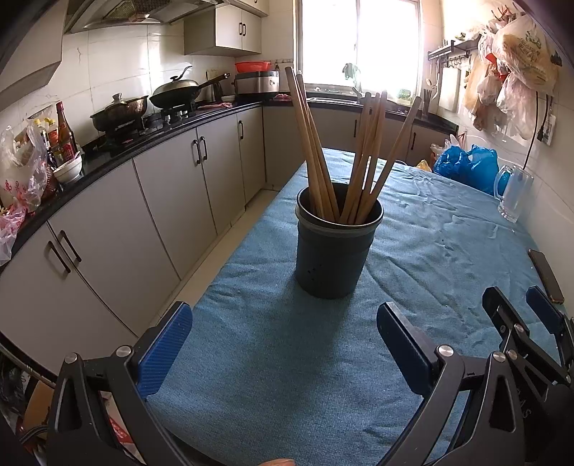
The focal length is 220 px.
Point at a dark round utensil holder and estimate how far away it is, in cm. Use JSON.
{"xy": [332, 251], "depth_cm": 18.6}
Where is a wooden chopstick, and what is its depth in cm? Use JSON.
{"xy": [391, 159], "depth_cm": 18.6}
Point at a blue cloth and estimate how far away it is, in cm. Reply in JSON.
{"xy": [278, 371], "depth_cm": 16.8}
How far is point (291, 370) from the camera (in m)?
0.169
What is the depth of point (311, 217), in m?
0.176
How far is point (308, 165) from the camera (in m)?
0.197
